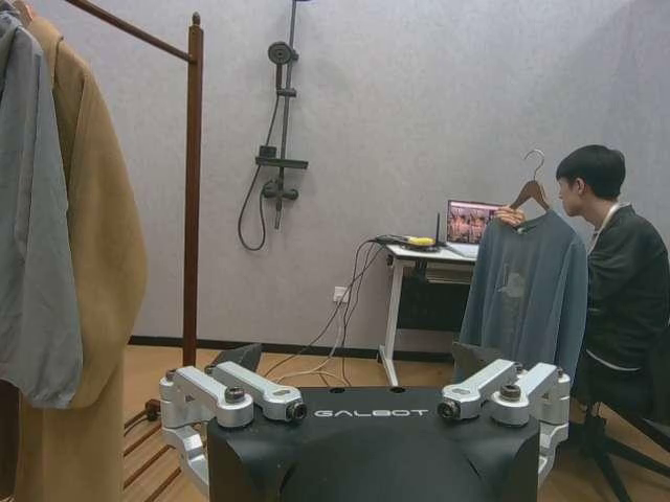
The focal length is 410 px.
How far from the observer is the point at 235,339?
2401mm

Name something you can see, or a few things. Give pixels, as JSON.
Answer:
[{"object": "wooden hanger", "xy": [531, 192]}]

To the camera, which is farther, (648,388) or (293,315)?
(293,315)

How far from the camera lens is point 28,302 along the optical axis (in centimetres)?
68.5

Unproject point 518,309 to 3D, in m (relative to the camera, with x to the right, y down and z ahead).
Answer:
(0.518, 0.148, 1.175)

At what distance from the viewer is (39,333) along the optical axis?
691 millimetres

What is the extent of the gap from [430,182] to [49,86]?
1.93m

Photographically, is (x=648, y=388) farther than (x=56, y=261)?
Yes

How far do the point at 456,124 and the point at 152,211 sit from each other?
5.691ft

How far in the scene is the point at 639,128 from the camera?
209.6 centimetres

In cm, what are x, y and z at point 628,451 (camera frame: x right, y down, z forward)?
(110.5, 73.6, 155.6)

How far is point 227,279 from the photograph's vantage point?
2338 mm

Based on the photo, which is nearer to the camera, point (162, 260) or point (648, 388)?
point (648, 388)

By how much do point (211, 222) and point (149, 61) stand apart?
2.879 feet

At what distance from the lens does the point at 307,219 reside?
90.90 inches

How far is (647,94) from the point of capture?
6.762 feet

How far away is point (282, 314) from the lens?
7.872 ft

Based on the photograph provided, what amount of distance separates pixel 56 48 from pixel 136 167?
1587 millimetres
